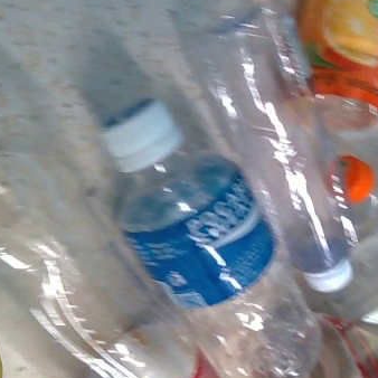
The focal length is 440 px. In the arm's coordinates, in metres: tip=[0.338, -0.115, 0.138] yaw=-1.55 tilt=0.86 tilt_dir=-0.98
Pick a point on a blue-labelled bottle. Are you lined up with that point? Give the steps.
Blue-labelled bottle: at (199, 247)
Going straight down, the gripper lands at: (9, 264)
Error right in the image: about 0.056 m
Error up in the image: about 0.009 m
Image right, in the arm's axes = (cos(yaw), sin(yaw)) = (cos(-1.55), sin(-1.55)) = (0.021, -1.000)
Image up, in the arm's axes = (-sin(yaw), cos(yaw)) = (1.000, 0.021)
Move = error right * image right + error up * image up = 0.056 * (0.021, -1.000) + 0.009 * (1.000, 0.021) = (0.010, -0.056) m
Target = tip + move = (0.338, -0.115) + (0.010, -0.056) = (0.348, -0.171) m
Length of the move = sqrt(0.010^2 + (-0.056)^2) = 0.057 m
Lined up (within 0.02 m)? 0.057 >= 0.02, so no
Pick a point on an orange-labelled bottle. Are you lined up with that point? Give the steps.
Orange-labelled bottle: at (348, 24)
Going straight down, the gripper lands at: (9, 264)
Error right in the image: about 0.176 m
Error up in the image: about 0.128 m
Image right, in the arm's axes = (cos(yaw), sin(yaw)) = (cos(-1.55), sin(-1.55)) = (0.021, -1.000)
Image up, in the arm's axes = (-sin(yaw), cos(yaw)) = (1.000, 0.021)
Move = error right * image right + error up * image up = 0.176 * (0.021, -1.000) + 0.128 * (1.000, 0.021) = (0.132, -0.173) m
Target = tip + move = (0.338, -0.115) + (0.132, -0.173) = (0.470, -0.288) m
Length of the move = sqrt(0.132^2 + (-0.173)^2) = 0.218 m
Lined up (within 0.02 m)? 0.218 >= 0.02, so no
